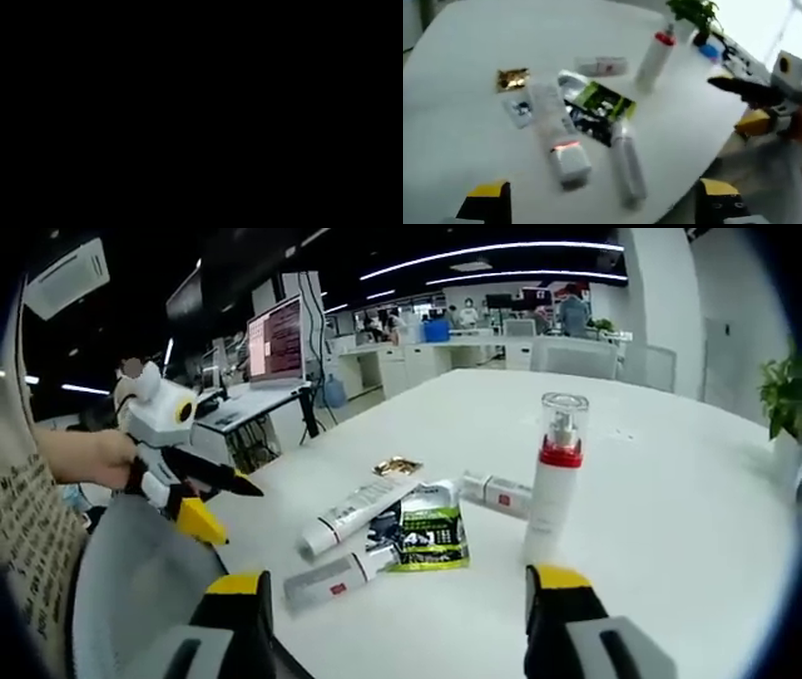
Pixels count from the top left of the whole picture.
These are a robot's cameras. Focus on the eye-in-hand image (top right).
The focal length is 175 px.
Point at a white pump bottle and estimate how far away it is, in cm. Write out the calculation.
Location: (655, 59)
Edges: (646, 53), (665, 63)
Apparent size = sqrt((665 - 646)**2 + (63 - 53)**2) = 21 px
Real size ~ 4.1 cm
Distance from the camera = focal length * real size / apparent size = 175 * 4.1 / 21 = 34.2 cm
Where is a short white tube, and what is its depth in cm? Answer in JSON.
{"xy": [602, 65], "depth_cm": 35.7}
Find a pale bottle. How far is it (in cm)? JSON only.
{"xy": [628, 168], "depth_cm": 19.7}
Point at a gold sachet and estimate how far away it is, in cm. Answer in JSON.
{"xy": [513, 79], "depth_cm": 28.7}
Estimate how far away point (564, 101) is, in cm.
28.1
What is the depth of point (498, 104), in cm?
24.2
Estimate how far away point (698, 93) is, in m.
0.458
